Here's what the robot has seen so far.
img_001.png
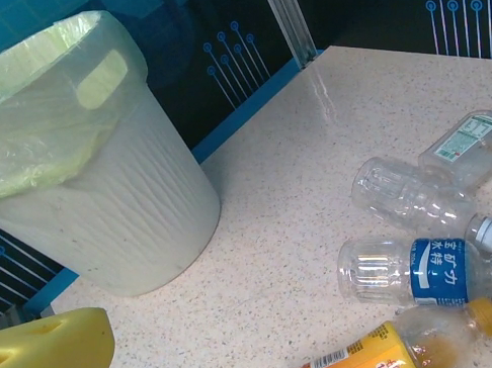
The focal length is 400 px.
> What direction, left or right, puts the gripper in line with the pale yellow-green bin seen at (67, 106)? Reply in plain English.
The side of the gripper that the pale yellow-green bin seen at (67, 106) is on is the left.
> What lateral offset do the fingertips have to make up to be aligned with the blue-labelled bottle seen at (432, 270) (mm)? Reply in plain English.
Relative to the jaws, the side-to-side position of the blue-labelled bottle seen at (432, 270) is 110 mm to the right.
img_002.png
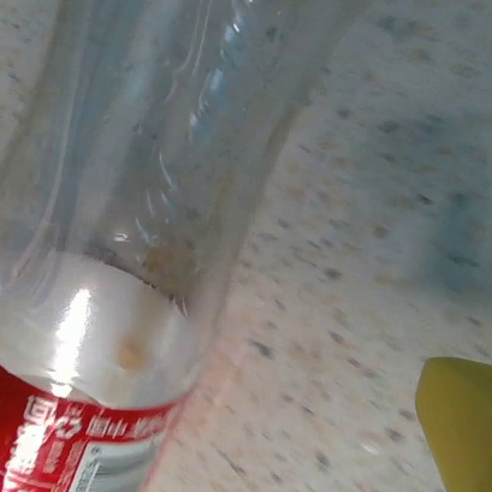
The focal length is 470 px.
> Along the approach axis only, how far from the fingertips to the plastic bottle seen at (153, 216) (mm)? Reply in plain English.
Along the gripper's pointing direction, the plastic bottle seen at (153, 216) lies ahead of the fingertips by 55 mm.
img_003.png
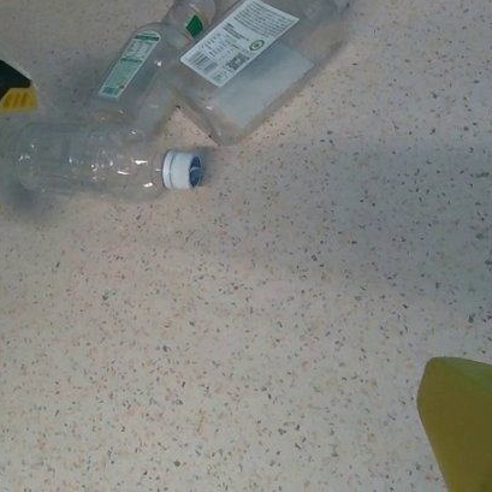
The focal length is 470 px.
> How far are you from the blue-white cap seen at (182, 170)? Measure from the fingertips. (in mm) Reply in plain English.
The blue-white cap seen at (182, 170) lies roughly 279 mm from the fingertips.
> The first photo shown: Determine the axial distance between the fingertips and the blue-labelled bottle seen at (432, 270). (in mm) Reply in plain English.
The along-axis distance from the fingertips to the blue-labelled bottle seen at (432, 270) works out to 204 mm.
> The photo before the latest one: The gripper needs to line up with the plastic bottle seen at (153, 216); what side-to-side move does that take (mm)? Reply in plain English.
Centering the tool tip on the plastic bottle seen at (153, 216) calls for a sideways translation of 9 mm to the left.
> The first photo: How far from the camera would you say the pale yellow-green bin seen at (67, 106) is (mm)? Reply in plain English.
The pale yellow-green bin seen at (67, 106) has a depth from the camera of 368 mm.
